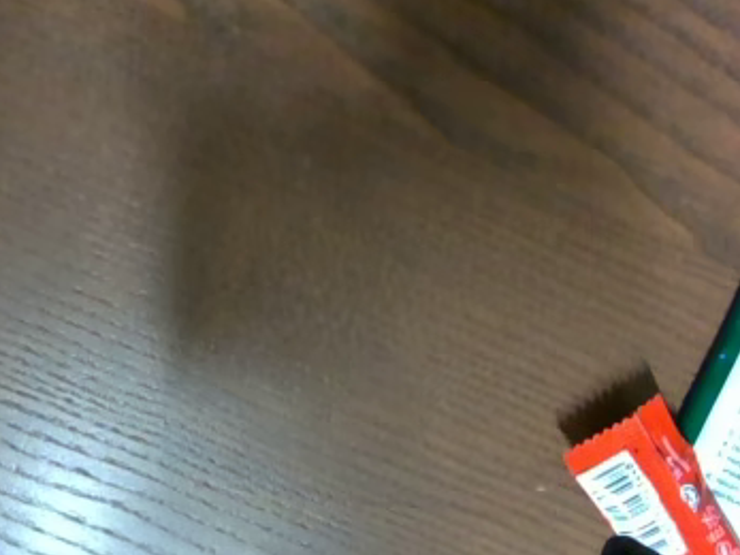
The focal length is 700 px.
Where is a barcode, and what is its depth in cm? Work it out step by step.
Position in the image: (617, 487)
Edges: (612, 528), (657, 496)
Size in the image = √((657 − 612)² + (528 − 496)²) = 55 px
Physical size ≈ 1.5 cm
Distance from the camera = focal length × physical size ÷ size in the image = 700 × 1.5 ÷ 55 = 19.1 cm
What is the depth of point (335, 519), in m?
0.204
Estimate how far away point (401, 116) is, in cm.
19.4
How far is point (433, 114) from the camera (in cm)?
19.4
